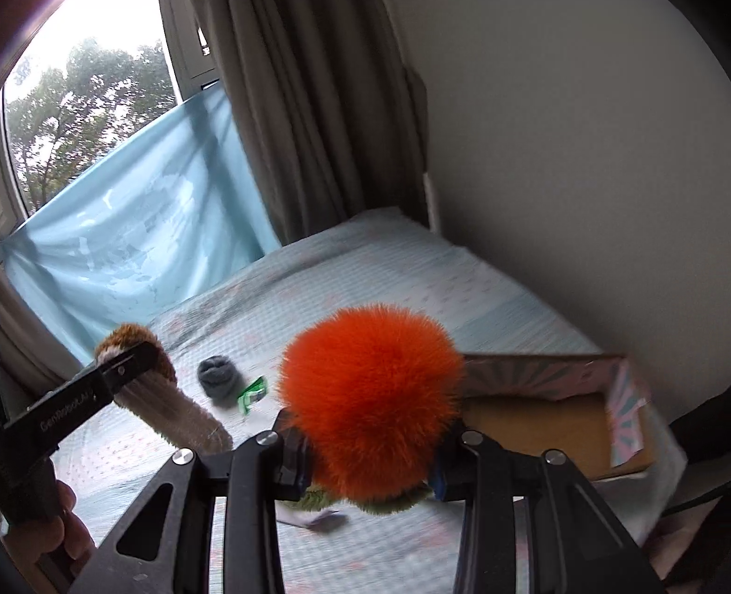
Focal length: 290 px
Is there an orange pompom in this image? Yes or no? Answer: yes
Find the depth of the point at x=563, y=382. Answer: 0.319 m
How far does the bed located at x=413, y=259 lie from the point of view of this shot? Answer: 0.688 m
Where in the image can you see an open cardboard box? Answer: x=543, y=422
